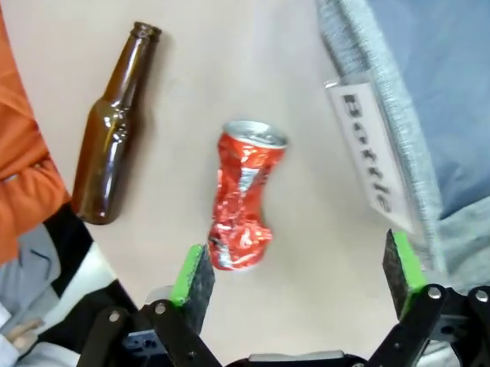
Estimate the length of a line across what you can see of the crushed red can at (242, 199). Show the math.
True size ~ 12.6 cm
Edges: (232, 269), (255, 122)
Size in pixels = sqrt((255 - 232)**2 + (269 - 122)**2) = 149 px
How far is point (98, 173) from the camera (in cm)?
26.3
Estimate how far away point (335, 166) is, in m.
0.26
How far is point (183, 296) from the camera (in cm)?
10.4
